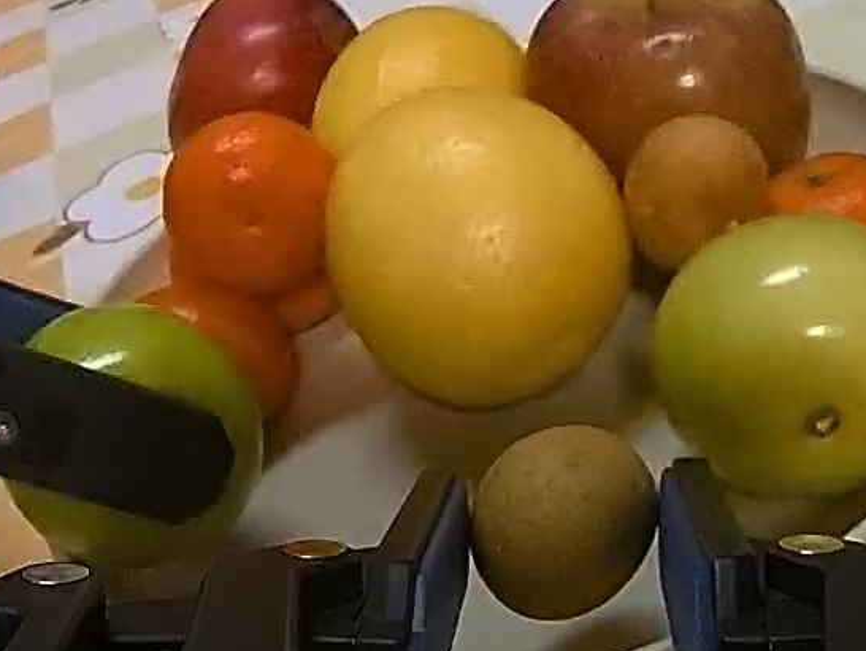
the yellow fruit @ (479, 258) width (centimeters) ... 5.3
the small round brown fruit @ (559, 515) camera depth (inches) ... 5.1
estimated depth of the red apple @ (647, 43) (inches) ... 9.3
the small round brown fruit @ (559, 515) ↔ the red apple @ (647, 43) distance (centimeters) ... 12.8
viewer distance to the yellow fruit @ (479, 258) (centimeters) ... 20.2
